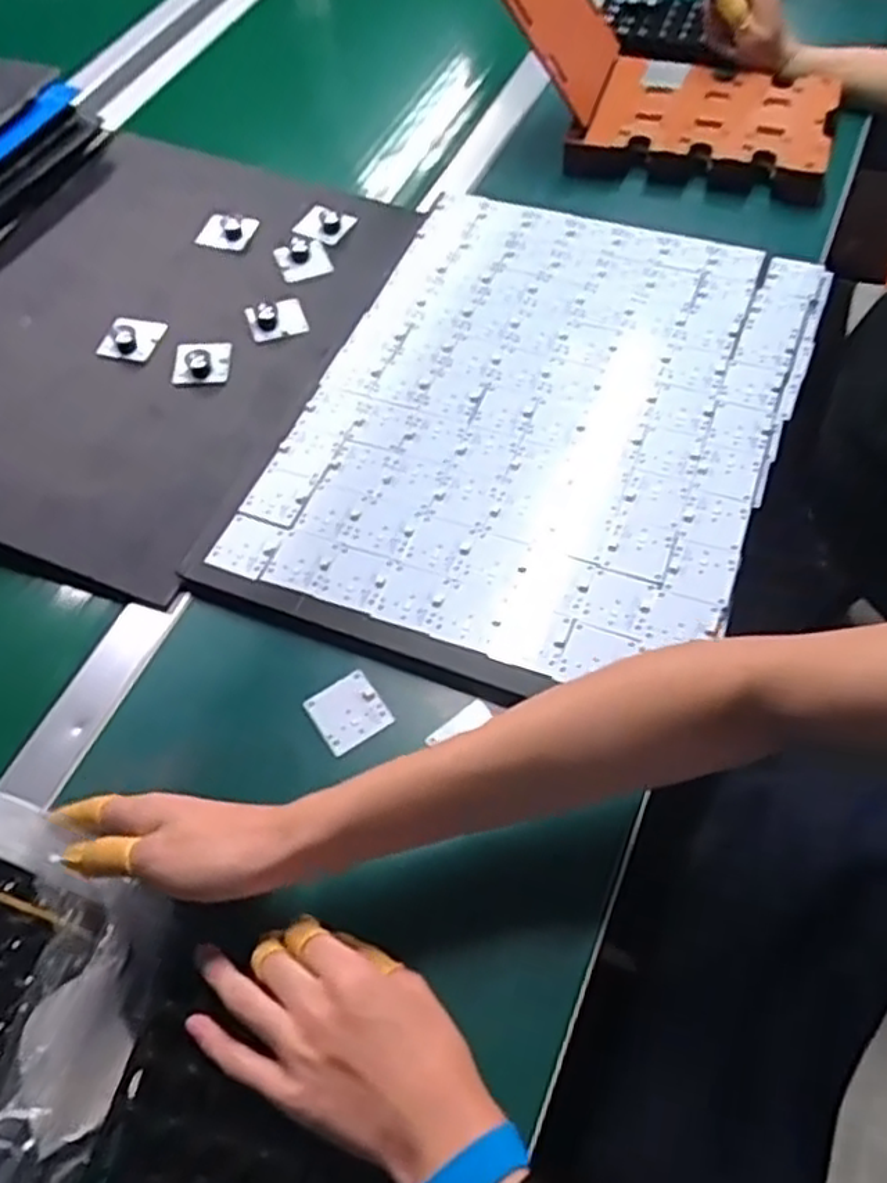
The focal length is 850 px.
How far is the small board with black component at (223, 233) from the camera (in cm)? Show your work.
Opposite edges: (194, 242), (259, 224)
Physical size ≈ 6.7 cm
Size in the image = √((259 − 194)² + (242 − 224)²) = 67 px
Distance from the camera = focal length × physical size / size in the image = 850 × 6.7 / 67 = 85.0 cm
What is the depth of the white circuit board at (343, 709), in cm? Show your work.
Opposite edges: (317, 732), (378, 694)
Physical size ≈ 4.9 cm
Size in the image = √((378 − 317)² + (732 − 694)²) = 72 px
Distance from the camera = focal length × physical size / size in the image = 850 × 4.9 / 72 = 57.8 cm
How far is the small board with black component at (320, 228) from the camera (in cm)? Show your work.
Opposite edges: (292, 233), (357, 218)
Physical size ≈ 6.6 cm
Size in the image = √((357 − 292)² + (233 − 218)²) = 67 px
Distance from the camera = focal length × physical size / size in the image = 850 × 6.6 / 67 = 83.7 cm
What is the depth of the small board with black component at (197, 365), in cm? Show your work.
Opposite edges: (173, 364), (230, 364)
Physical size ≈ 5.0 cm
Size in the image = 230 − 173 = 57 px
Distance from the camera = focal length × physical size / size in the image = 850 × 5.0 / 57 = 74.6 cm
